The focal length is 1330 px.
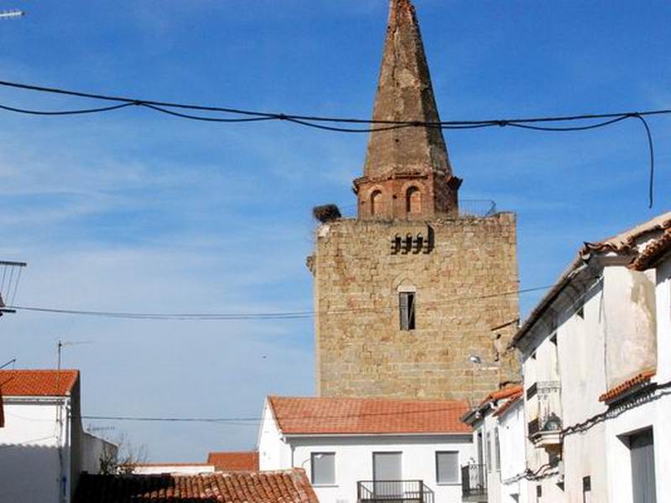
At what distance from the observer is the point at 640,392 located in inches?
624

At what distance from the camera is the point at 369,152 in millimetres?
54312

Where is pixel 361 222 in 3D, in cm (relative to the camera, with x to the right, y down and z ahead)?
(102, -115, 5291)

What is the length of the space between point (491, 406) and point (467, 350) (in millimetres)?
17286

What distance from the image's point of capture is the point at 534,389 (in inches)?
936

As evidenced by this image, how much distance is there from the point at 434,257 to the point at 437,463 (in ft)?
30.9

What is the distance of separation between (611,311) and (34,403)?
2085cm

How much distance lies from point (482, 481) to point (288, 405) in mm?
11132

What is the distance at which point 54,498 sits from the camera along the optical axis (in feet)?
113

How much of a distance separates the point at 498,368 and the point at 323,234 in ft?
28.4

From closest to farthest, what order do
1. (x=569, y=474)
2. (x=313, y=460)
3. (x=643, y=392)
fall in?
(x=643, y=392) < (x=569, y=474) < (x=313, y=460)

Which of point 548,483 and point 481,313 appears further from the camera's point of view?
point 481,313

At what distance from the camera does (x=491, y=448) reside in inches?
1414

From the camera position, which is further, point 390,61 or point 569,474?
point 390,61

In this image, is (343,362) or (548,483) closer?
(548,483)

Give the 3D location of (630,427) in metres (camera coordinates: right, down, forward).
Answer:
(3.66, 2.18, 16.55)

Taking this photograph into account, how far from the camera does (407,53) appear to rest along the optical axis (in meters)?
54.3

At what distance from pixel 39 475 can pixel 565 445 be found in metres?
17.5

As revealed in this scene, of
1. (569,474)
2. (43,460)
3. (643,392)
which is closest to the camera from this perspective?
(643,392)

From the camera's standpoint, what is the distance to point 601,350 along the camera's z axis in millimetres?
18562

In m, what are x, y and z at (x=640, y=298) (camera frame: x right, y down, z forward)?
(3.96, 0.62, 17.31)

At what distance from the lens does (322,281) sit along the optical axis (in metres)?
52.3

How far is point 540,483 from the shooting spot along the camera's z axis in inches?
1008
